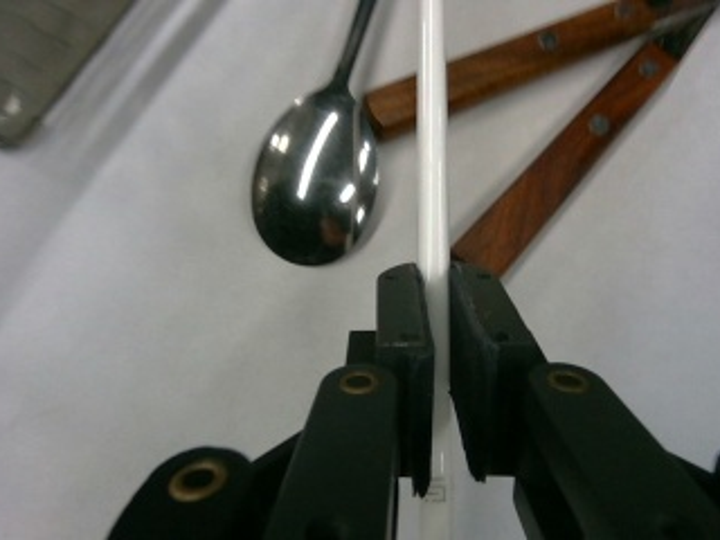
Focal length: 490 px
Taking depth into account, the wooden handles @ (545, 169) and the spoon @ (313, 187) are 6.8cm apart.
The camera sees the wooden handles @ (545, 169) at a depth of 14.0cm.
Relative to the camera, the spoon @ (313, 187) sits at a depth of 14.3cm.
From the viewpoint of this photo, the spot at pixel (102, 363) is 14.5cm away.
